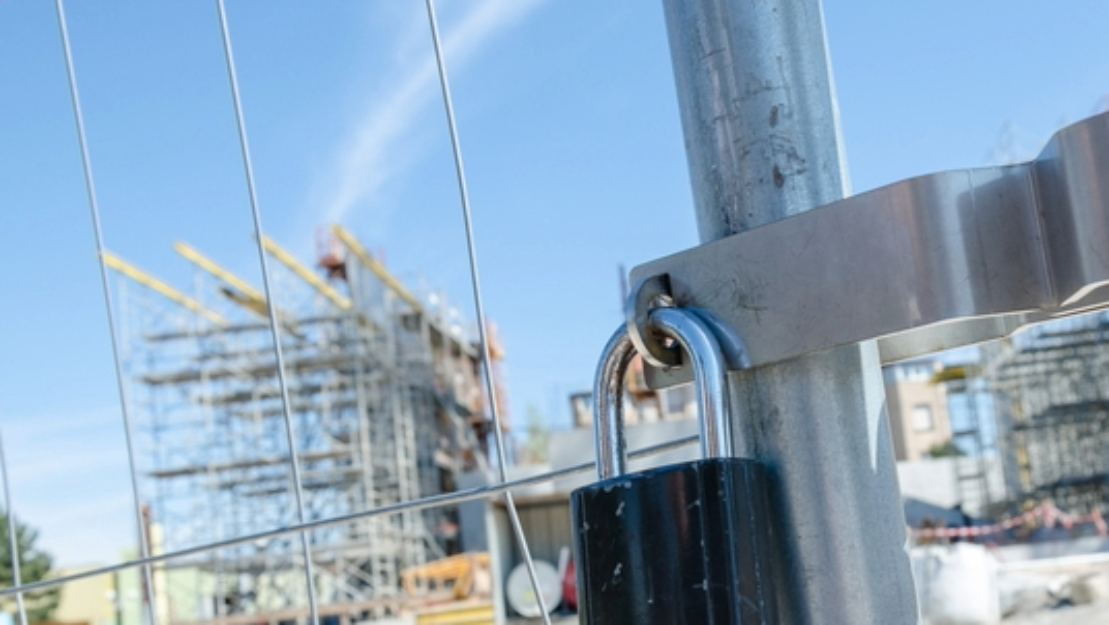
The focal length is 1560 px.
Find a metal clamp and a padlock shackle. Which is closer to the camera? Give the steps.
Metal clamp: pixel (1089, 214), depth ≈ 28.2 cm
Padlock shackle: pixel (704, 390), depth ≈ 32.6 cm
Comparison: 28.2 < 32.6
Closer: metal clamp
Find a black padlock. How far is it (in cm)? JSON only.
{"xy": [675, 553], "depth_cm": 31.6}
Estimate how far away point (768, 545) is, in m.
0.329
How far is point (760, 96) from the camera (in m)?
0.340
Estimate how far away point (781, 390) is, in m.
0.333
